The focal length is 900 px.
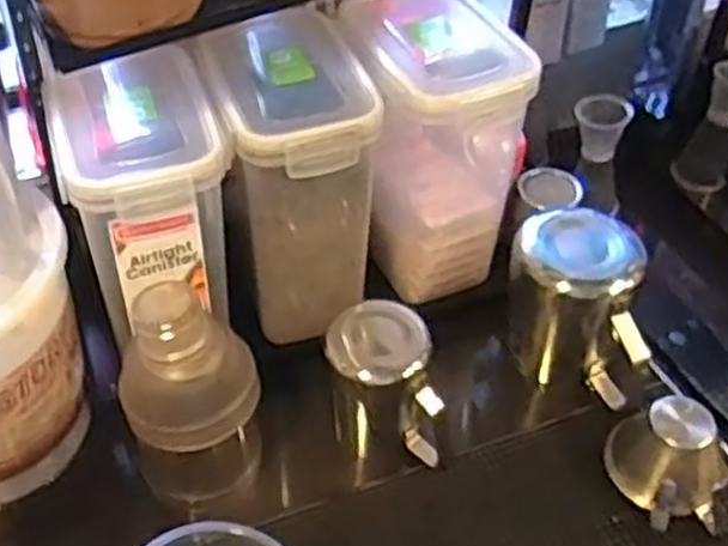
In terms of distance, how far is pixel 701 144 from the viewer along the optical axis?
2.867 feet

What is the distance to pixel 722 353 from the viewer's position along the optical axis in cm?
71.1

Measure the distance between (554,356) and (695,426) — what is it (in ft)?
0.386

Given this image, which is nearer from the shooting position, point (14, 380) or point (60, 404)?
point (14, 380)

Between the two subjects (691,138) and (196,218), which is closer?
(196,218)

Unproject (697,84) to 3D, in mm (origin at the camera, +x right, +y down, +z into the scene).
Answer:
(313, -178, 881)

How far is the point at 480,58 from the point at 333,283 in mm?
187

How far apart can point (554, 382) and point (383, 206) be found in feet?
0.607

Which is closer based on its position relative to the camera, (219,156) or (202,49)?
(219,156)

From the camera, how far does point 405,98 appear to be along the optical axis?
0.586 metres

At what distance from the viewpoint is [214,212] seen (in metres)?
0.563

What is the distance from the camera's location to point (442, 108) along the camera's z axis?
0.585 metres

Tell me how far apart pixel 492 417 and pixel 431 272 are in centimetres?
12.5

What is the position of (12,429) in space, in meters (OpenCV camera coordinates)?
(-0.223, 0.099, 0.557)

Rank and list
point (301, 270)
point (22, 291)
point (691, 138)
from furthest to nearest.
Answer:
point (691, 138) > point (301, 270) > point (22, 291)

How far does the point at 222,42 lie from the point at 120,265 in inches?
6.96

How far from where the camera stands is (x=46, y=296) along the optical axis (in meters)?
0.535

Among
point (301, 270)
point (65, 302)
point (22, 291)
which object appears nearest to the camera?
point (22, 291)

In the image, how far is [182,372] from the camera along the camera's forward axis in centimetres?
54.6

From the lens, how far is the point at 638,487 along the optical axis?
0.621 m

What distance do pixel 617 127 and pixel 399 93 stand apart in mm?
250

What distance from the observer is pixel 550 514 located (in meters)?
0.630

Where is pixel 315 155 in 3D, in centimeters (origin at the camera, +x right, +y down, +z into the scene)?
(-3.0, -7.2, 55.2)
